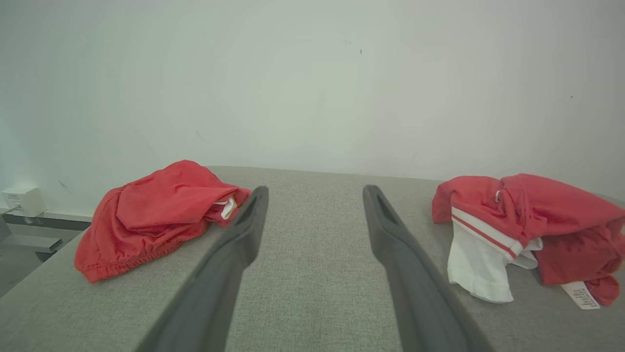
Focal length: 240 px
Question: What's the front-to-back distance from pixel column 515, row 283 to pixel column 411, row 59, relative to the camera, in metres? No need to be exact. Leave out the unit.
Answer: 0.30

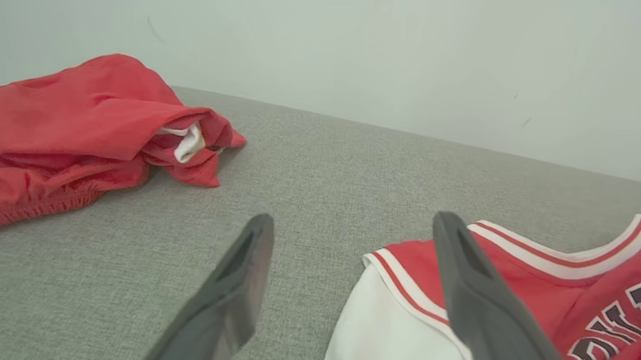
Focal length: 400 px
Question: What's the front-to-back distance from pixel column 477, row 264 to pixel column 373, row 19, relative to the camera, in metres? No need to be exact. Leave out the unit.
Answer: 0.49

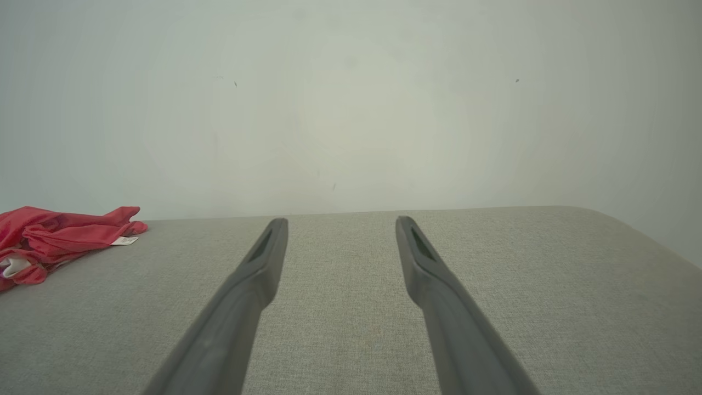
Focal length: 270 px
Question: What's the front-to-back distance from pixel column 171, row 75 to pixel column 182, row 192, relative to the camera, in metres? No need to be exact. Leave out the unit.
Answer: 0.11

